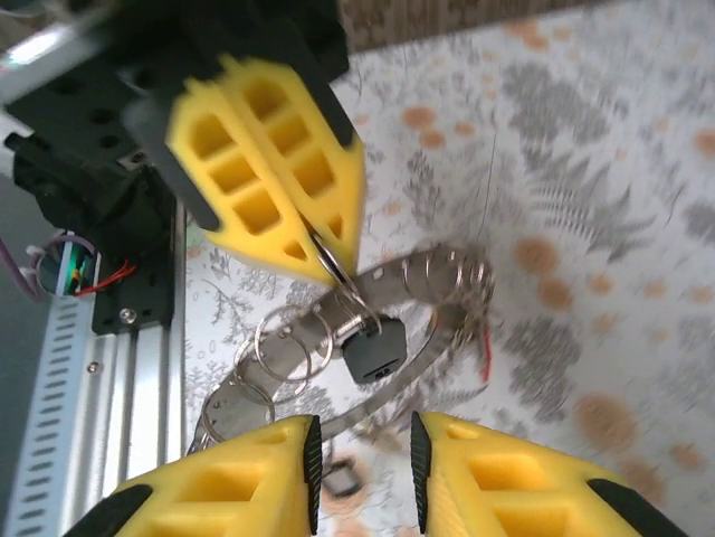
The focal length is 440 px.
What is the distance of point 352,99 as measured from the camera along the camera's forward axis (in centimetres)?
53.2

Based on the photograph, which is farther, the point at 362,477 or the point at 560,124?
the point at 560,124

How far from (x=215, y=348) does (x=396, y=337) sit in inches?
10.99

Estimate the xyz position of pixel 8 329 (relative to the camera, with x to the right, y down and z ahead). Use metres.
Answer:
(-0.330, 0.057, 0.403)

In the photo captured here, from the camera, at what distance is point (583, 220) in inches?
16.01

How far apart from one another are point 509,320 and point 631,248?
13.5cm

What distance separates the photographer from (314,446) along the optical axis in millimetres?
90

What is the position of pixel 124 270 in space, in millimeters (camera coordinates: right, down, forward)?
(-222, 2, 407)

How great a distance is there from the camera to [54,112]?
11.8 centimetres

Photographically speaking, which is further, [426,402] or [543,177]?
[543,177]

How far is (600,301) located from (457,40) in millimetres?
400

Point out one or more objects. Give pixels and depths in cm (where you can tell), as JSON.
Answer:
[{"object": "keyring", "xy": [441, 271]}, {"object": "key", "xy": [374, 349], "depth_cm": 13.5}]

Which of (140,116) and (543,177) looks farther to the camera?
(543,177)

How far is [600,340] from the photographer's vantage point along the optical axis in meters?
0.346

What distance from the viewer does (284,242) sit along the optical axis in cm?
12.1

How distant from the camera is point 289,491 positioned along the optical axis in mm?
65

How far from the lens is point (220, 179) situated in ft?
0.387

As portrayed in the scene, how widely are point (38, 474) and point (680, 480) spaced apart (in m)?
0.465
